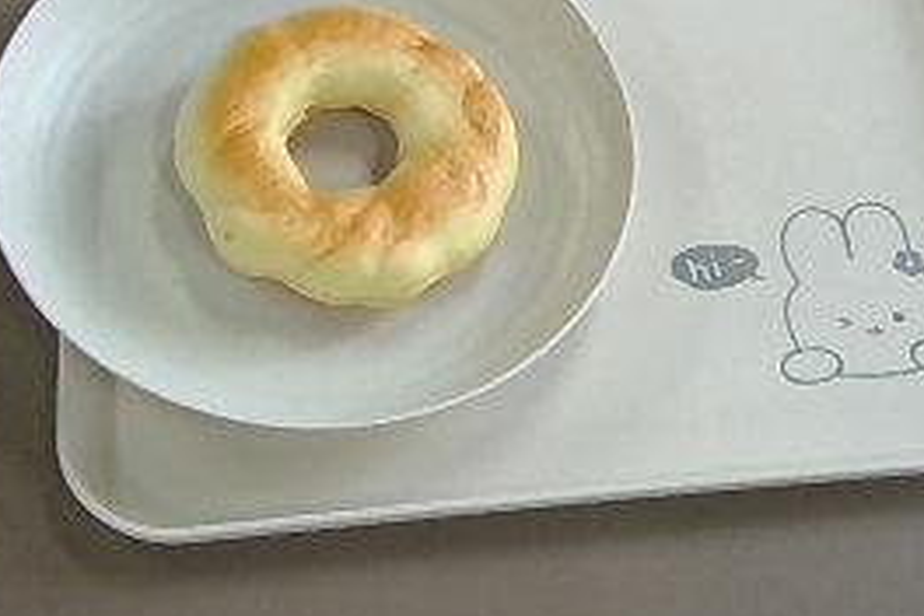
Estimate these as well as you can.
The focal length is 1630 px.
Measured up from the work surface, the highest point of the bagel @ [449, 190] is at 0.04 metres.
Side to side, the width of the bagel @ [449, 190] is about 0.10 metres.
